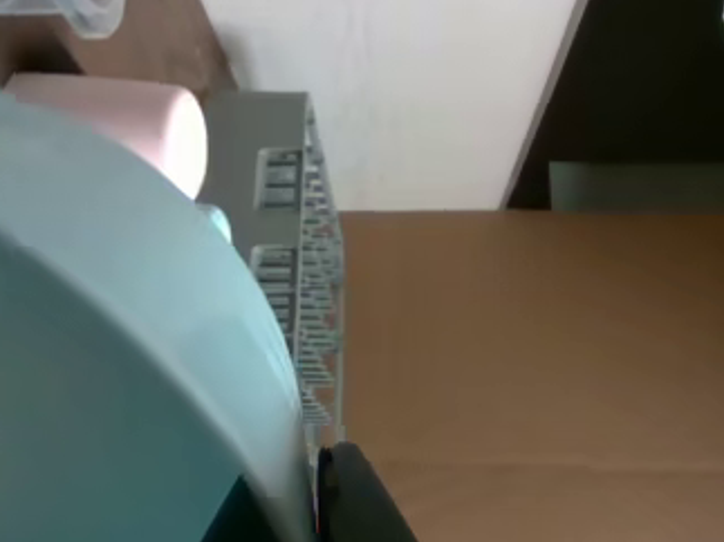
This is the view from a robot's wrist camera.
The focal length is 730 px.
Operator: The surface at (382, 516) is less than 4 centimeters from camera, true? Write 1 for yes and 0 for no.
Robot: 0
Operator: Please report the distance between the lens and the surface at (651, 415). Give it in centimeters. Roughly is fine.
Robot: 124
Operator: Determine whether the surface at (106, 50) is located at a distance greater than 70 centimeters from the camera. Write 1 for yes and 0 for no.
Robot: 0
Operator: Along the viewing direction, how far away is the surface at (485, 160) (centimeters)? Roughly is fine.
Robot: 110
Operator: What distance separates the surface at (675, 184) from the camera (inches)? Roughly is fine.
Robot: 53
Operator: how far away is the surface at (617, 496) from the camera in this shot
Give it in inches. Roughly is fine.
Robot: 48
